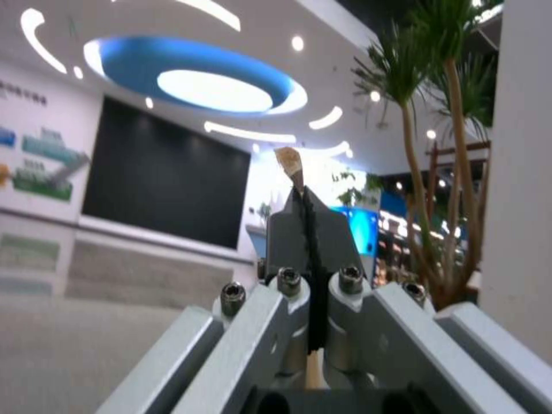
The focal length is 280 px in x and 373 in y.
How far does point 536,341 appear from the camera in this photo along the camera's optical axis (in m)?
0.99

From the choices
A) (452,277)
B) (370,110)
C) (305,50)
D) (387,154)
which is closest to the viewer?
(452,277)

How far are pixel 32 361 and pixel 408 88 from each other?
242.3cm

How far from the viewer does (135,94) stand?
566.6 cm

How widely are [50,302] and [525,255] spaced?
2902mm

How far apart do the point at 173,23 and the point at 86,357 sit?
3711 millimetres

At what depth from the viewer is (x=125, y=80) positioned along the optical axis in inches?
216.49

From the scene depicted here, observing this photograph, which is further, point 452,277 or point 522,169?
point 452,277

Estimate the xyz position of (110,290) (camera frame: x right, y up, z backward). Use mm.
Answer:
(-1694, -651, -2769)

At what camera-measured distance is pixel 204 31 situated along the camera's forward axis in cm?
409.7

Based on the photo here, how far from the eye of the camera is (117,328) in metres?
1.97

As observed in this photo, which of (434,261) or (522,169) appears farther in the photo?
(434,261)

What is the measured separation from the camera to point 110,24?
4347 mm

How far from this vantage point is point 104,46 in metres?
4.78

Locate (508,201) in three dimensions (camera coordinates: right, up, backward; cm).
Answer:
(93.5, 0.9, -112.2)

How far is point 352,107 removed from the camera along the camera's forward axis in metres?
4.91

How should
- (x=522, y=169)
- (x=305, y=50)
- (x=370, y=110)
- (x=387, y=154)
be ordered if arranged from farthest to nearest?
(x=387, y=154) → (x=370, y=110) → (x=305, y=50) → (x=522, y=169)

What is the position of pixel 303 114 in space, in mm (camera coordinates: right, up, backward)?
(486, 1317, -5388)

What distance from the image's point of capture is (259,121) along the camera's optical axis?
5.92 m

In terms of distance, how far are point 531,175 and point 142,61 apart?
17.829ft

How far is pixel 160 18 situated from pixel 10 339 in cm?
362.9

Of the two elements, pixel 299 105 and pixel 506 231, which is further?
pixel 299 105

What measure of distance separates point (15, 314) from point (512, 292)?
2748mm
